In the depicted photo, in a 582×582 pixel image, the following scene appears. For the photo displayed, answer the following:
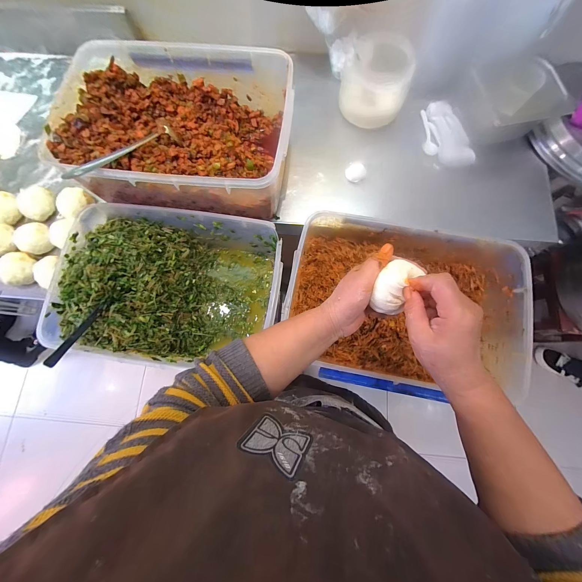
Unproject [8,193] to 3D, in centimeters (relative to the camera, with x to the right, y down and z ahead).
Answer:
(-66.9, -23.0, 59.8)

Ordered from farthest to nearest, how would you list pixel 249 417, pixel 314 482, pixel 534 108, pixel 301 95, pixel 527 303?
pixel 301 95, pixel 534 108, pixel 527 303, pixel 249 417, pixel 314 482

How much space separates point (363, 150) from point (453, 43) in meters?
0.272

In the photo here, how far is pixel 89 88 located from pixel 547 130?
3.269 feet

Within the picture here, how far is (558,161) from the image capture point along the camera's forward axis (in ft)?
2.014

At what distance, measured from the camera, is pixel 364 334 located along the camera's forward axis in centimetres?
50.2

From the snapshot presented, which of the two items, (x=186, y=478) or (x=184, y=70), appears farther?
(x=184, y=70)

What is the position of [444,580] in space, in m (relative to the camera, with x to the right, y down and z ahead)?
(0.090, 0.170, 0.148)

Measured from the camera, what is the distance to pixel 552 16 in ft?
1.658

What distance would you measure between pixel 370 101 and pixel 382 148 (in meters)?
0.104

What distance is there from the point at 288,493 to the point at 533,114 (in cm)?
80.9

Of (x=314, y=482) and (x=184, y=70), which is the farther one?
(x=184, y=70)

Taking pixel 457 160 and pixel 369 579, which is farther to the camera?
pixel 457 160

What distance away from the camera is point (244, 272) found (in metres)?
0.615

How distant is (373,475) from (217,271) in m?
0.520

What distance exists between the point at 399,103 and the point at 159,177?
545 millimetres

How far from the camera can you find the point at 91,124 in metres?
0.463

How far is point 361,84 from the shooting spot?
1.836 ft

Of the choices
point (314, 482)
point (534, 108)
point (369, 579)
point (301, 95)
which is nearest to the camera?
point (369, 579)

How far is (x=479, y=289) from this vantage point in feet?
1.830

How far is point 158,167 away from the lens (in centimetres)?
46.9

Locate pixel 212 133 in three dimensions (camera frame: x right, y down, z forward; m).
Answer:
(-0.175, -0.353, 0.565)

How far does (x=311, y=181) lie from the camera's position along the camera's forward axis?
583mm
